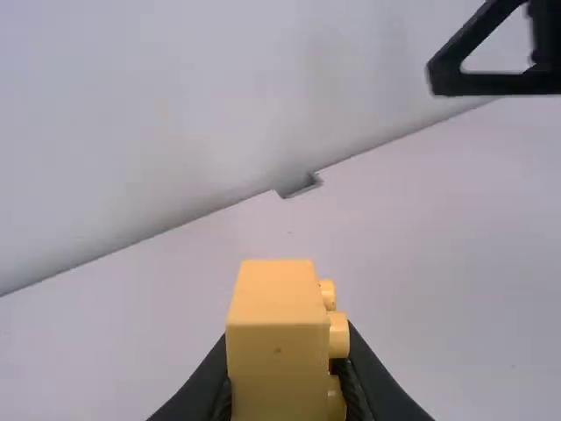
> Pixel column 420, row 353 is how far from the camera (millimetres)?
308 mm
> Determine whether pixel column 170, row 60 or pixel column 379, row 228 is closer to the camera.
Pixel column 170, row 60
> Calculate the distance from pixel column 420, row 353 to pixel column 284, row 196. Report lengths in millimetres.
262 mm
> Not the pixel distance, the real one: how far is pixel column 379, row 228 from pixel column 122, row 199 (millimetres)?
320 mm
> For the log: distance between pixel column 457, row 56 and pixel column 170, row 60 (millimetres)?
299 mm
> What distance separates pixel column 155, row 116 from the camera (millimetres)?
383 mm
> What's the camera's distance to pixel column 457, row 56 (millimetres)?
148 mm
